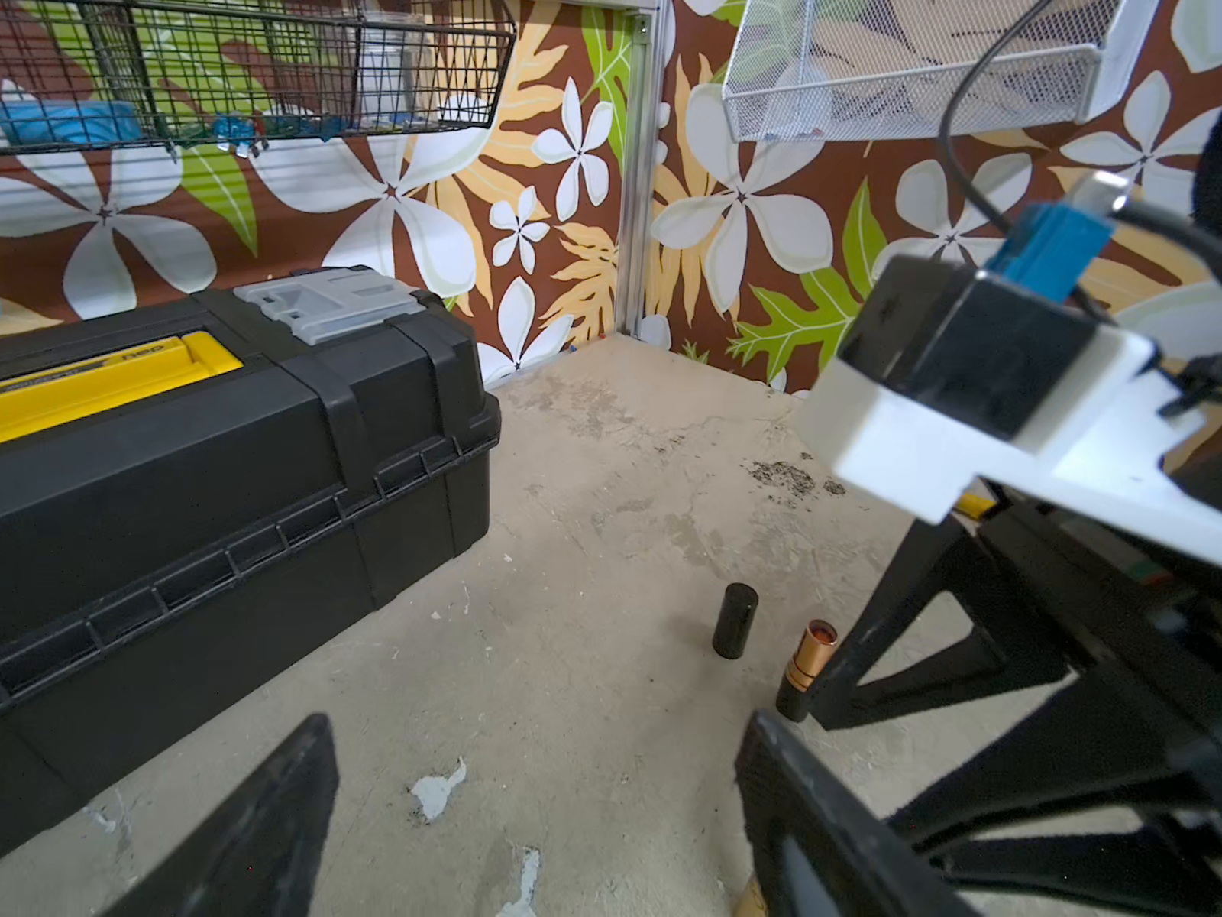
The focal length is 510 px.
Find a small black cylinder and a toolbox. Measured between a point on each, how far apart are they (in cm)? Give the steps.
Small black cylinder: at (741, 600), depth ≈ 31.7 cm
Toolbox: at (119, 504), depth ≈ 22.7 cm
Offset across the image ≈ 31.6 cm
Depth offset = 31.7 - 22.7 = 9.0 cm
Distance = sqrt(offset across the image^2 + depth offset^2) = sqrt(31.6^2 + 9.0^2) = 32.9 cm
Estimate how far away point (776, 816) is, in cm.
8.3
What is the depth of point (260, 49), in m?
0.387
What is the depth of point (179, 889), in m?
0.059
